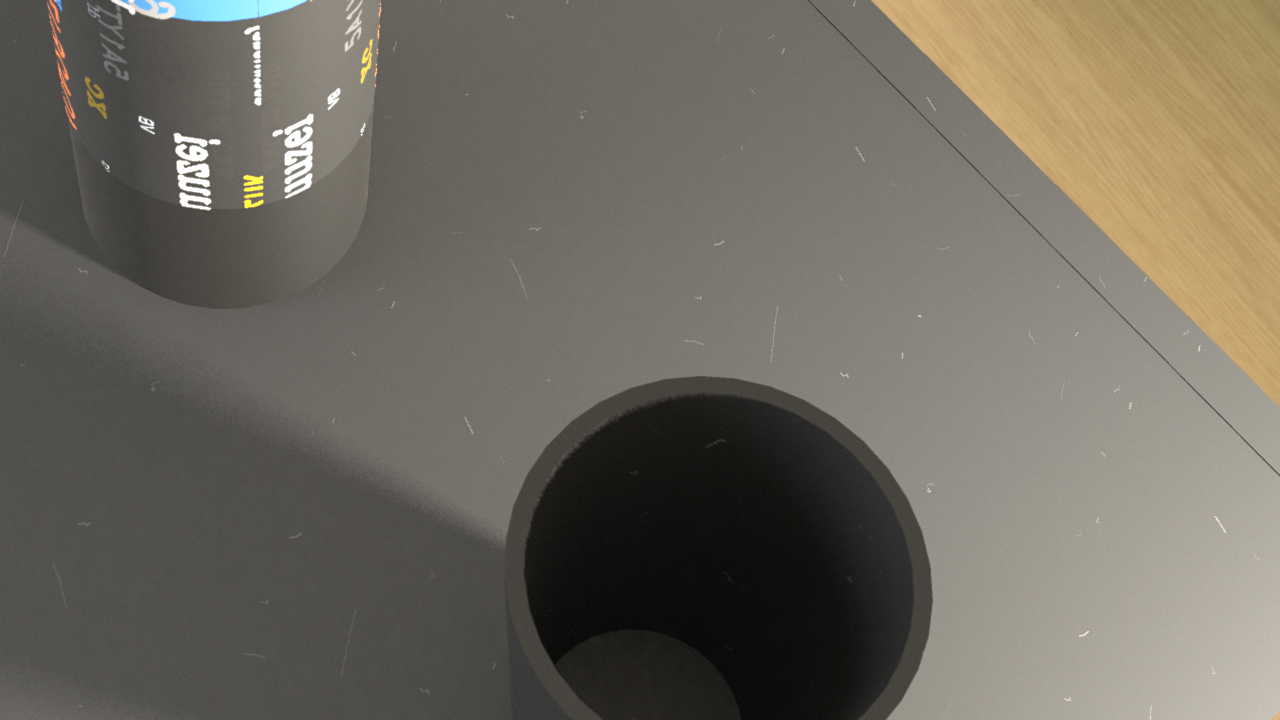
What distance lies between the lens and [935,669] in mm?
408

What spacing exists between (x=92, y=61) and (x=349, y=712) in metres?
0.129

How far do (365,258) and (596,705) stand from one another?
0.109 m

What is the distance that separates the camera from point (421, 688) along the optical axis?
390mm

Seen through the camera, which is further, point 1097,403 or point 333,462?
point 1097,403

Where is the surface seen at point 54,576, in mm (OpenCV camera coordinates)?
(-112, 41, 389)

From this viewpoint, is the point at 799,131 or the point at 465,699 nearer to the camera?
the point at 465,699

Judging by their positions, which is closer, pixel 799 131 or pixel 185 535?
pixel 185 535

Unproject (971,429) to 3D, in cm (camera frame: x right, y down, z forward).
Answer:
(7.1, 1.5, 43.4)

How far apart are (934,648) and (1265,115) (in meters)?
1.547

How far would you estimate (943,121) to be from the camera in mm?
469

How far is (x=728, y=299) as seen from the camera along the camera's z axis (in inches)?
17.31

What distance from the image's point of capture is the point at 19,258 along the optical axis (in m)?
0.418

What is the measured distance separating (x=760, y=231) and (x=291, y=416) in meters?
0.111

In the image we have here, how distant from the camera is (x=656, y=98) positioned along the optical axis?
0.461 meters

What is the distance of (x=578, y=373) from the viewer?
0.426 m

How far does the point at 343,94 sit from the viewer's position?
373 mm

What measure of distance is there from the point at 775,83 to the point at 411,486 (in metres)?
0.132

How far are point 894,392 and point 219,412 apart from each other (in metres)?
0.142

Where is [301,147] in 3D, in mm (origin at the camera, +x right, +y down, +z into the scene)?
(-63, -39, 376)

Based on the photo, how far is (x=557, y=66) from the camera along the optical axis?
1.511 feet
